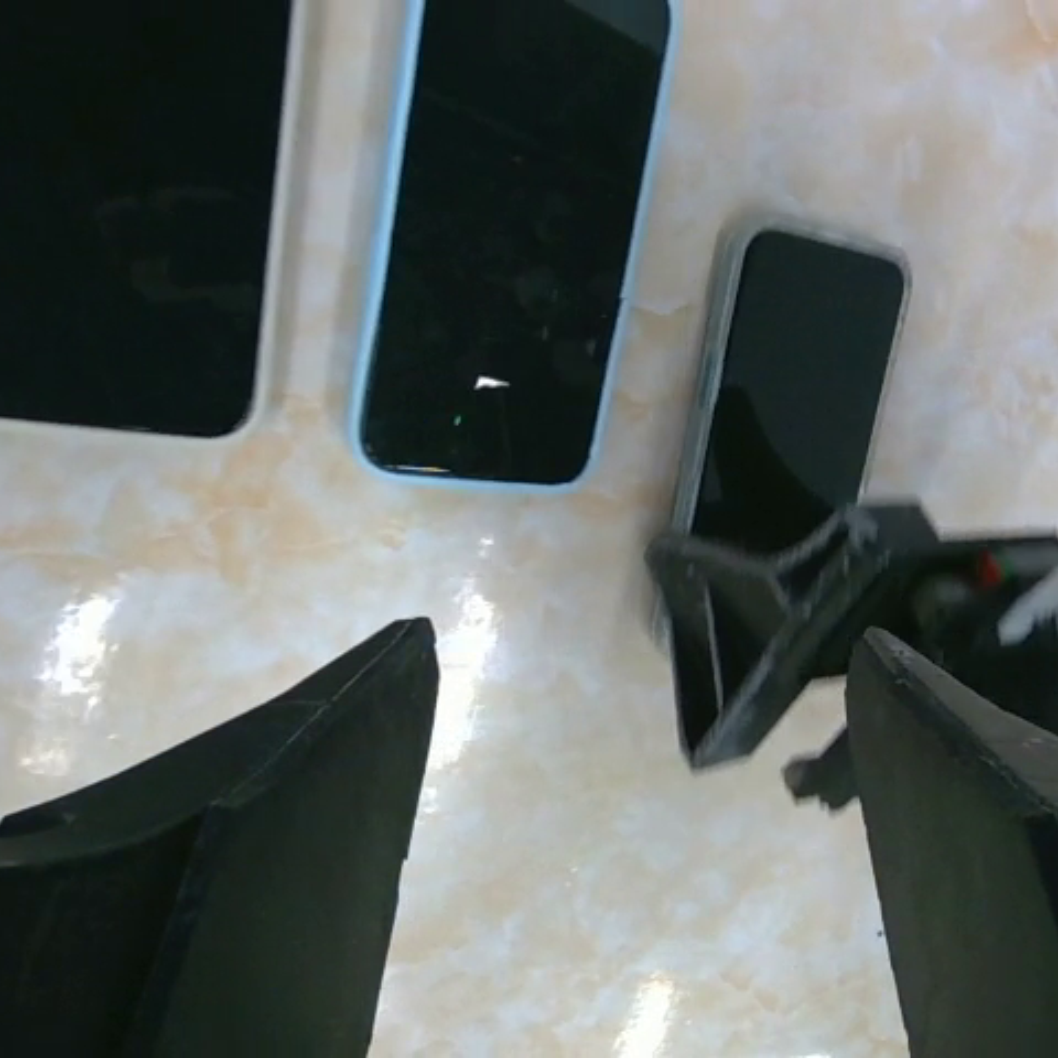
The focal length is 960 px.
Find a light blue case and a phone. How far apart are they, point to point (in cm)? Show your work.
Light blue case: pixel (386, 219), depth ≈ 24.7 cm
Phone: pixel (536, 93), depth ≈ 25.6 cm
Difference across the image ≈ 5.3 cm
Depth difference = 25.6 - 24.7 = 0.9 cm
Total distance = √(difference across the image² + depth difference²) = √(5.3² + 0.9²) = 5.4 cm
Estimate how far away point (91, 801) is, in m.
0.080
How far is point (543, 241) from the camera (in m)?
0.267
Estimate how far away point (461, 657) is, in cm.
30.4
